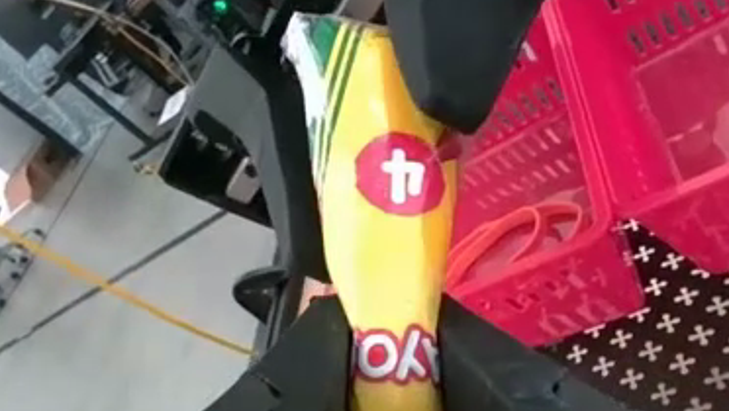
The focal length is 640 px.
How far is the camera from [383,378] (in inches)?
3.42

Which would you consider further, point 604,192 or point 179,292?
point 179,292

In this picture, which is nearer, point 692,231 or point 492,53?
point 492,53

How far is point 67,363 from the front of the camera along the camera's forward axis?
10.720 feet

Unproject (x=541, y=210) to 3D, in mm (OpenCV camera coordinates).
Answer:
(73, 2, 267)

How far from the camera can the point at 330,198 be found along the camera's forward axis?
10.1 centimetres

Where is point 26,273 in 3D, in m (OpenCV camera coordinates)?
(-2.733, 0.547, 4.949)

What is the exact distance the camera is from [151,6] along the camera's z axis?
14.436 ft

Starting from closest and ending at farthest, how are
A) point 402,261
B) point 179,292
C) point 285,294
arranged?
point 402,261, point 285,294, point 179,292

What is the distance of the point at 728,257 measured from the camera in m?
0.200

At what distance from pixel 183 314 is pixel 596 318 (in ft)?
8.842

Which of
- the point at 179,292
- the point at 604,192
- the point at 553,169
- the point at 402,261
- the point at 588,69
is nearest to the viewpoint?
the point at 402,261

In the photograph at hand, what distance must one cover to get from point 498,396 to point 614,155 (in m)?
0.152

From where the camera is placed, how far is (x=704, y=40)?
0.902 ft

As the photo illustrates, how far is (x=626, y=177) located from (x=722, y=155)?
0.064 meters

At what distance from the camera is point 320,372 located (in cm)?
7.5

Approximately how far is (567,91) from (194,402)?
7.449 feet

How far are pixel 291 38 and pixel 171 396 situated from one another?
2509 mm

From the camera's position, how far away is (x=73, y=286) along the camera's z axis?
3972 millimetres

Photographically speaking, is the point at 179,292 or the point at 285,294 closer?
the point at 285,294

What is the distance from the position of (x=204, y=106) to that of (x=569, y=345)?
0.151m

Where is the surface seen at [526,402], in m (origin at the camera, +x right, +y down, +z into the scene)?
(0.017, 0.021, 0.068)

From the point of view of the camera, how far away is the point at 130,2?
4.171m
